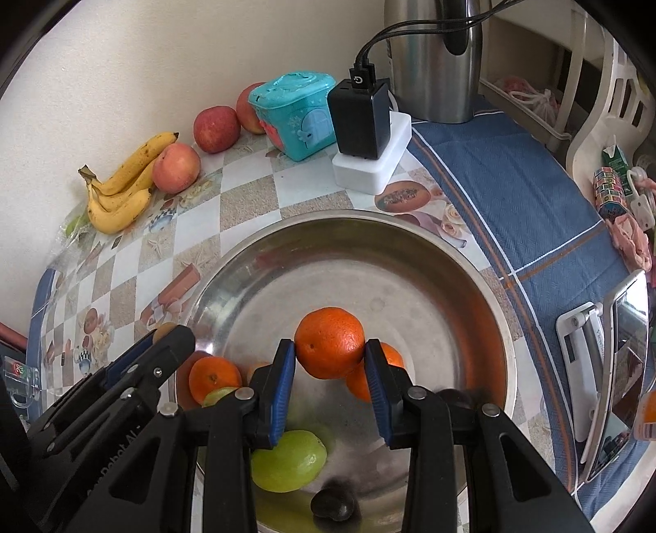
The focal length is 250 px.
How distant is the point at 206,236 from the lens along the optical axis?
9.53 inches

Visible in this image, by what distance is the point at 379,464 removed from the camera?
13.3 cm

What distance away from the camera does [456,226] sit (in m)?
0.191

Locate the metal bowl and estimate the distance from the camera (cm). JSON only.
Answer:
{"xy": [437, 294], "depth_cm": 16.3}

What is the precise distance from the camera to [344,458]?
5.52 inches

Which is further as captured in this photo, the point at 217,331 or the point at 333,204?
the point at 333,204

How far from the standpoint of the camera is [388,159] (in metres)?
0.204

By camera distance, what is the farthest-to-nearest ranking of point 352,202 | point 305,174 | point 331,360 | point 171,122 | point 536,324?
1. point 171,122
2. point 305,174
3. point 352,202
4. point 536,324
5. point 331,360

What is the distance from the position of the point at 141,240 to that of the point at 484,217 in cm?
40.4

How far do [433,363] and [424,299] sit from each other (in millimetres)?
45

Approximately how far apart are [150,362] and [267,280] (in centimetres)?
11.7

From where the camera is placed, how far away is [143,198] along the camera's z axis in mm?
283

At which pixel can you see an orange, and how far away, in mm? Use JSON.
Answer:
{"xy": [329, 342], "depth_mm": 112}

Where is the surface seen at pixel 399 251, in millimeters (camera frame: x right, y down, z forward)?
(52, -22, 173)

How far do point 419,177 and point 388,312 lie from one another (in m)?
0.141

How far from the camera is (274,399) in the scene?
7.7 centimetres

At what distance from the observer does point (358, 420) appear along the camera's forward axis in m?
0.150

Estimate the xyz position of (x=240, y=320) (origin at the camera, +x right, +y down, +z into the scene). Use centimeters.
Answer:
(-6.9, 3.1, 19.3)

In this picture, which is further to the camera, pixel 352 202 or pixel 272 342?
pixel 352 202
